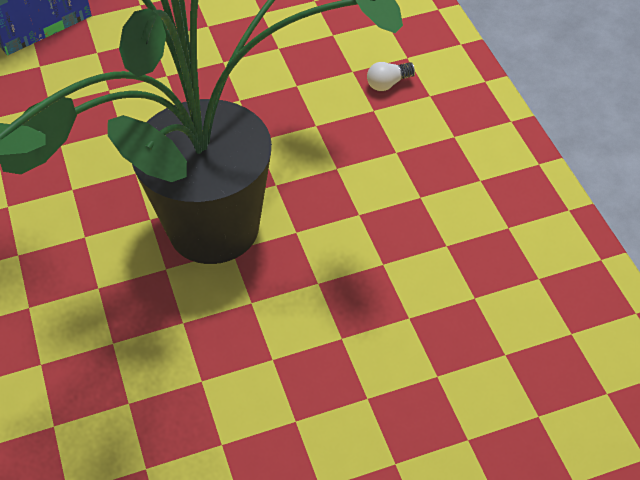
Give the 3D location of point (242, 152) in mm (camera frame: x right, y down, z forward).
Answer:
(-49, -56, 666)

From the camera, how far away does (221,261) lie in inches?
28.00

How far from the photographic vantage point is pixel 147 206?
0.746m

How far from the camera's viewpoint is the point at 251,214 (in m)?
0.683

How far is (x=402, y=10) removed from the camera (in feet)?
2.869

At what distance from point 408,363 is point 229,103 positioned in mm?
207

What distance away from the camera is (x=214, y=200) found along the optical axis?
642mm

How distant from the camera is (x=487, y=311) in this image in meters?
0.684

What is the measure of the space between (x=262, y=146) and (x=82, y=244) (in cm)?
15.4

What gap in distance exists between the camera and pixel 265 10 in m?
0.659

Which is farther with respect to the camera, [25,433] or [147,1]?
[25,433]

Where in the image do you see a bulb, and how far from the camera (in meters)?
(388, 74), 0.799 meters

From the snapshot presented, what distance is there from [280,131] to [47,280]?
20.7 centimetres

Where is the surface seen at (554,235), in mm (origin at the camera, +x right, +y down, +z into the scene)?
(162, -3, 722)

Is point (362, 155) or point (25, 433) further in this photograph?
point (362, 155)

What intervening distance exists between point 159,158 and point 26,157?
0.270ft

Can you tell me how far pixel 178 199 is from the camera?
25.28 inches
